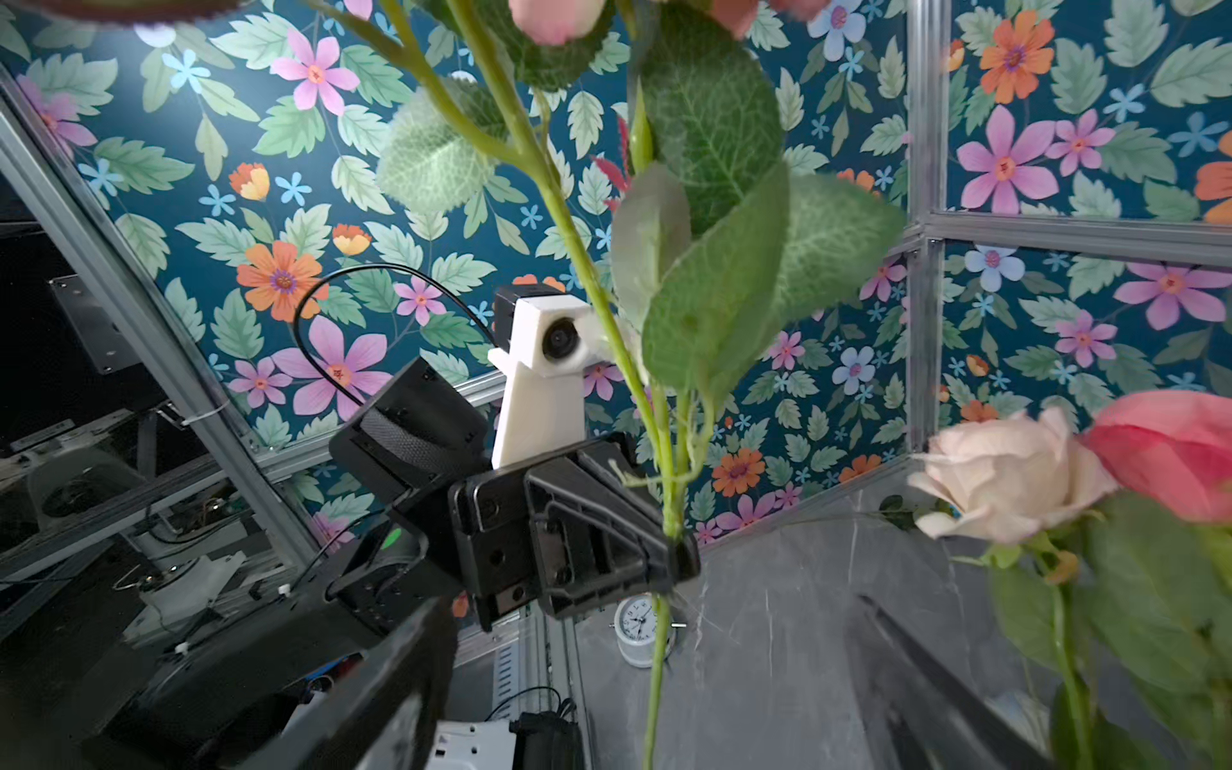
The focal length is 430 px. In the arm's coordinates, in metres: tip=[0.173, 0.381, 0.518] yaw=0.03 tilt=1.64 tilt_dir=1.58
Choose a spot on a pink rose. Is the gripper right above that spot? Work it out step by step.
Pink rose: at (1131, 431)
Spot straight below the gripper: below the picture
Gap right in the picture ≈ 0.215 m
Gap up in the picture ≈ 0.105 m
Picture right, in the arm's axes = (cos(yaw), sin(yaw)) = (cos(0.03), sin(0.03)) = (1.000, 0.030)
Picture up, in the arm's axes = (-sin(yaw), cos(yaw)) = (-0.030, 1.000)
Move = gap right × picture right + gap up × picture up = 0.215 × (1.000, 0.030) + 0.105 × (-0.030, 1.000) = (0.212, 0.111) m
Target = tip + move = (0.173, 0.381) + (0.212, 0.111) = (0.385, 0.492) m
Distance to move = √(0.212² + 0.111²) = 0.239 m
Lined up (within 0.02 m)? 0.239 ≥ 0.02, so no
